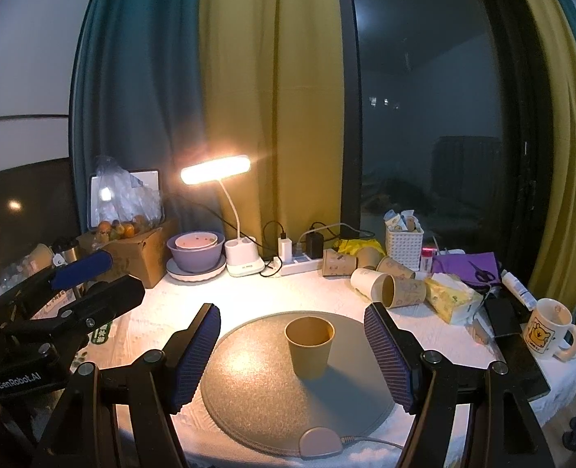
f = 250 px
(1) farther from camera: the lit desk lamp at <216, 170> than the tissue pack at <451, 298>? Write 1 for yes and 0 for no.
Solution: 1
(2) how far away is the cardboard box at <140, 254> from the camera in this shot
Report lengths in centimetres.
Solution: 54.3 cm
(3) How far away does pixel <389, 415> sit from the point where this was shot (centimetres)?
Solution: 25.3 cm
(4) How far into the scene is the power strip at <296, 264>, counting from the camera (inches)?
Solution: 26.9 in
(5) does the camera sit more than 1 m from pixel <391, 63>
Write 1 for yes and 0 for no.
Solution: 0
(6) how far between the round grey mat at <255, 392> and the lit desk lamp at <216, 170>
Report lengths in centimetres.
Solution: 43.8 cm
